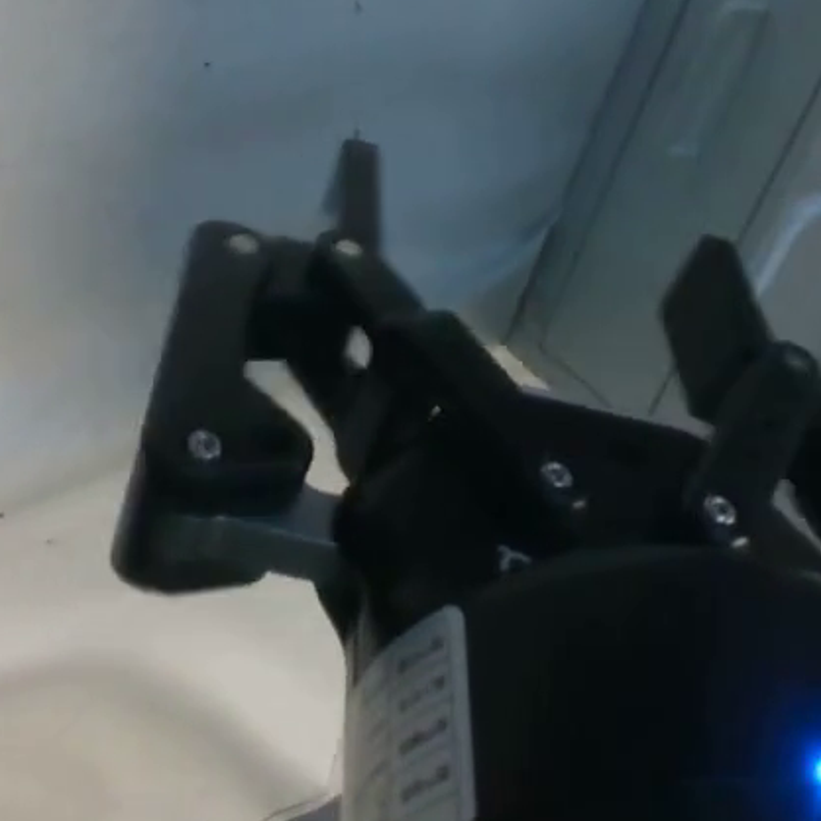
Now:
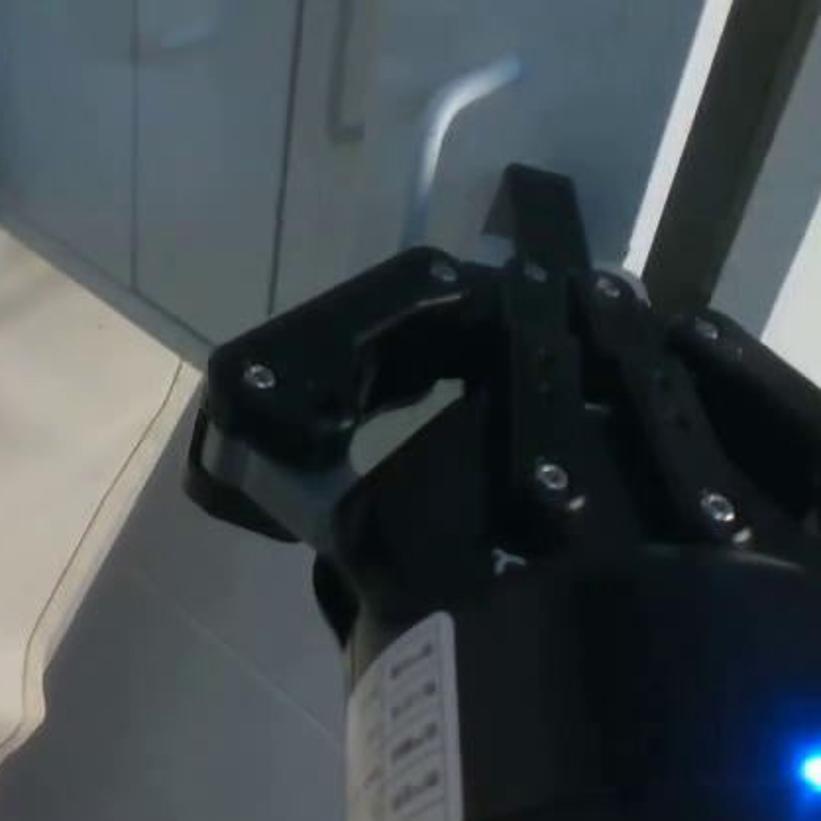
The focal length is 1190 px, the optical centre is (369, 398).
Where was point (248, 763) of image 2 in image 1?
out of view
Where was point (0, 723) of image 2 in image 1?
[306, 784]
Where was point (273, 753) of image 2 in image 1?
out of view
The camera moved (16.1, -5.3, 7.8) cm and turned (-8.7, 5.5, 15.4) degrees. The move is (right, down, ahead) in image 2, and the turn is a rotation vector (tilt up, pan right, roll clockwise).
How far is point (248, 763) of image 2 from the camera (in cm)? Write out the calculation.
Same point in image 1: out of view, so can't triangulate
Depth by eye ≈ 145.7 cm
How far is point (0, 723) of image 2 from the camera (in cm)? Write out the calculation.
Same point in image 1: (306, 784)
Lens distortion: small
Corrected for the turn = (306, 784) rotated by (8.7, -5.5, -15.4) degrees = (274, 613)
Parallax in x = 274 − 0 = 274 px
Pixels from centre = 274 − 369 = -95 px
Depth = (focal length × move right − pixels from centre × move ahead) ÷ parallax = (1190 × 16.1 − (-95) × 7.8) ÷ 274 = (19159 − (-741)) ÷ 274 = 19900 ÷ 274 = 72.6 cm
